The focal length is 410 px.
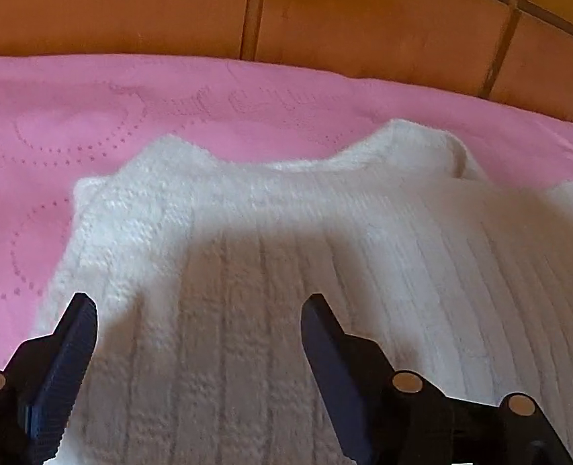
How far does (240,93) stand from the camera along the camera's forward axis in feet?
1.308

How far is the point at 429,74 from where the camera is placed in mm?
520

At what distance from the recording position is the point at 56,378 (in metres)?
0.081

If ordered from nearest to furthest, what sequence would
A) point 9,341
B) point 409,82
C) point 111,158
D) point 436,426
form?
point 436,426 < point 9,341 < point 111,158 < point 409,82

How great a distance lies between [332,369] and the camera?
3.84 inches

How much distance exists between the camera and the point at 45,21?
1.246ft

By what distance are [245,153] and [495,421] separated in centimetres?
28.6

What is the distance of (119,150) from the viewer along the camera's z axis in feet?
0.981

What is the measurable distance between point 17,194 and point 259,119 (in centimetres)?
22.1

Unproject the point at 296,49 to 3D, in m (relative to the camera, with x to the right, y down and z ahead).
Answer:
(0.019, -0.221, 0.471)

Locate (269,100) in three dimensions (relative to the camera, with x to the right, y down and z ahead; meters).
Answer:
(-0.014, -0.132, 0.399)

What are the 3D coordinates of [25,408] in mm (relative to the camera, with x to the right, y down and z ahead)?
(-51, 38, 67)

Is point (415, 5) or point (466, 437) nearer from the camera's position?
point (466, 437)

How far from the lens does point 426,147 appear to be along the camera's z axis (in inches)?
12.83

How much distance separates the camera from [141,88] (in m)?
0.371

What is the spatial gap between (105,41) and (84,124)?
178 mm

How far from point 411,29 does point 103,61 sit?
0.383 metres

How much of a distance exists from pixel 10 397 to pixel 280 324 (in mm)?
137

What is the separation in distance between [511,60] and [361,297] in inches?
20.69

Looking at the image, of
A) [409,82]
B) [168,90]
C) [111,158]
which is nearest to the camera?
[111,158]

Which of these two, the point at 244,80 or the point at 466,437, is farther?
the point at 244,80

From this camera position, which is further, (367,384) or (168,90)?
(168,90)

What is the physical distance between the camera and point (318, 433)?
0.531ft
